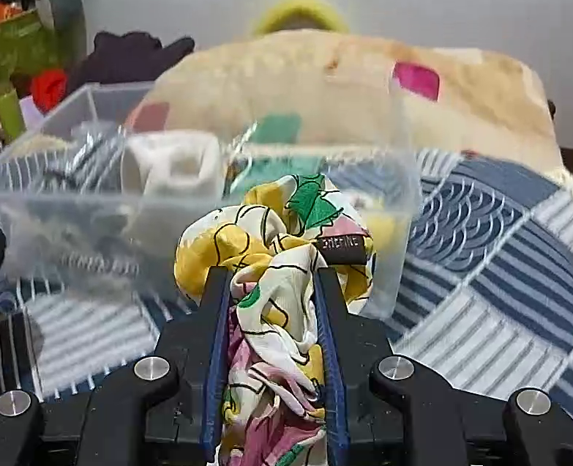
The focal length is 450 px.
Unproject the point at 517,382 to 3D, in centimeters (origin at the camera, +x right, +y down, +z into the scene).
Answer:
(10.7, 7.2, 18.4)

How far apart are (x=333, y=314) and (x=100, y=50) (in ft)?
2.997

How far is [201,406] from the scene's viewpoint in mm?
76

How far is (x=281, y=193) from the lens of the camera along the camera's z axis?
0.454 ft

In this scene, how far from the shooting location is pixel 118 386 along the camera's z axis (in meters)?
0.075

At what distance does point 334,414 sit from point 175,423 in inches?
1.10

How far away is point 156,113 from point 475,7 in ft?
4.488

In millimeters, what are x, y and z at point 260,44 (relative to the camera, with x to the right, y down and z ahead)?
(-47, -346, 783)

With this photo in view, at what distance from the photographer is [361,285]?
0.135 metres

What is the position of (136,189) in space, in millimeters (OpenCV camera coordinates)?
(-78, -22, 226)

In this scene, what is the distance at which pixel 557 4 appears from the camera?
1.202m

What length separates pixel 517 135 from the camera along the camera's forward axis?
0.646 meters

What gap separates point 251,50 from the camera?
0.772m

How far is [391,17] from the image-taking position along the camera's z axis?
54.55 inches

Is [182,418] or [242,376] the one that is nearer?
[182,418]

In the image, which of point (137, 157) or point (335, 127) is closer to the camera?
point (137, 157)

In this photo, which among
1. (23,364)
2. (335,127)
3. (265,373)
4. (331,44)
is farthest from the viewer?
(331,44)

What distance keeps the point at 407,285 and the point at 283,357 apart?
0.159 meters

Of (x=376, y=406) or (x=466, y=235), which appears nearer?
(x=376, y=406)

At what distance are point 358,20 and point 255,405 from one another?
1547 mm

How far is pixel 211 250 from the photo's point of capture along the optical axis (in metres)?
0.128

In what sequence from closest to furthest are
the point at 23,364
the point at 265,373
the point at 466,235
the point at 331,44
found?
the point at 265,373 < the point at 23,364 < the point at 466,235 < the point at 331,44

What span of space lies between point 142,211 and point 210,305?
4.64 inches
